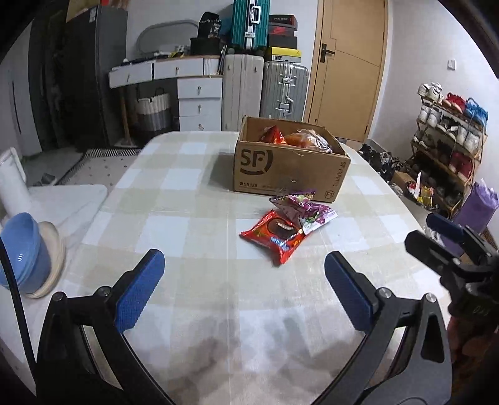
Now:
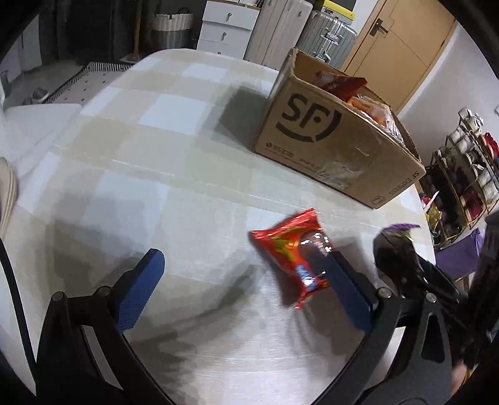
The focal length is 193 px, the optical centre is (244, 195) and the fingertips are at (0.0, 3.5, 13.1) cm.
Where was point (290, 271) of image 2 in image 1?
[268, 243]
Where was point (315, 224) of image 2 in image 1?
[275, 214]
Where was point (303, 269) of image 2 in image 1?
[274, 238]
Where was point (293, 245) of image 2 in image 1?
[265, 228]
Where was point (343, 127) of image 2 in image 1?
[277, 157]
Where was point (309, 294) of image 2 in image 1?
[287, 255]
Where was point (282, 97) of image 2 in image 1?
[237, 154]
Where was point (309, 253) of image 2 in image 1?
[275, 229]
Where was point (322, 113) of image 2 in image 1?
[261, 155]
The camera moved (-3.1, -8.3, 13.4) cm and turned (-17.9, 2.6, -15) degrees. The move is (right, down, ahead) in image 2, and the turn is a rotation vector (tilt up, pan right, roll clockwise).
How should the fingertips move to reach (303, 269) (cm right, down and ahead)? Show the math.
Same point in image 1: (274, 238)
Lens distortion: small
With the camera's turn undone = (274, 238) rotated by (17.9, -2.6, 15) degrees = (260, 183)
Parallax in y = 183 − 269 = -86 px
Pixels from centre = 183 − 195 = -12 px
Depth = (focal length × move down − pixels from centre × move ahead) ÷ parallax = (193 × (-8.3) − (-12) × 13.4) ÷ (-86) = (-1601.9 − (-160.8)) ÷ (-86) = -1441.1 ÷ (-86) = 16.8 cm
Right of the camera ≈ 5.5 cm
Down from the camera ≈ 7.0 cm
Offset = (right, down, depth) − fingertips = (5.5, 7.0, 16.8) − (0.0, 3.5, 13.1) = (5.5, 3.5, 3.7) cm
Between the fingers? no
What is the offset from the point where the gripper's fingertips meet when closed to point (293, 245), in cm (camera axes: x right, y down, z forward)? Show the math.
Same point in image 1: (265, 228)
Lens distortion: small
With the camera's turn undone = (265, 228) rotated by (17.9, -2.6, 15) degrees = (255, 171)
Parallax in y = 171 − 245 = -74 px
Pixels from centre = 171 − 195 = -24 px
Depth = (focal length × move down − pixels from centre × move ahead) ÷ parallax = (193 × (-8.3) − (-24) × 13.4) ÷ (-74) = (-1601.9 − (-321.6)) ÷ (-74) = -1280.3 ÷ (-74) = 17.3 cm
Right of the camera ≈ 4.6 cm
Down from the camera ≈ 4.7 cm
Offset = (right, down, depth) − fingertips = (4.6, 4.7, 17.3) − (0.0, 3.5, 13.1) = (4.6, 1.2, 4.2) cm
Between the fingers? no
